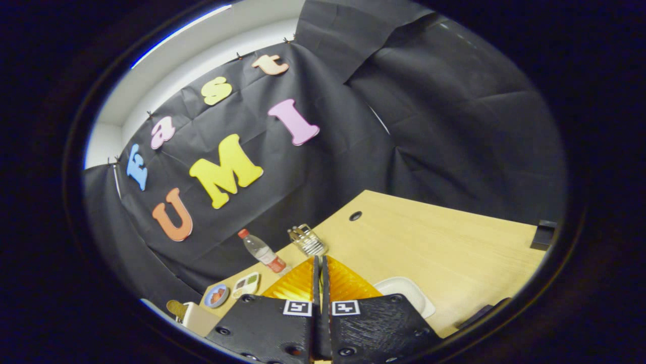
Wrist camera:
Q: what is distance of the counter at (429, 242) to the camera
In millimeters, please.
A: About 291 millimeters
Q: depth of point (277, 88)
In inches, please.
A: About 29.9 inches
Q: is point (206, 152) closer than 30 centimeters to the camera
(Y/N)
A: N
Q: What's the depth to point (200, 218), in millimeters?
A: About 671 millimeters
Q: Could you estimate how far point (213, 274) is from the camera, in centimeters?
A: About 65.1 centimeters
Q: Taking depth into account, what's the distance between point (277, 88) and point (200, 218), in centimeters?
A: About 95.9 centimeters
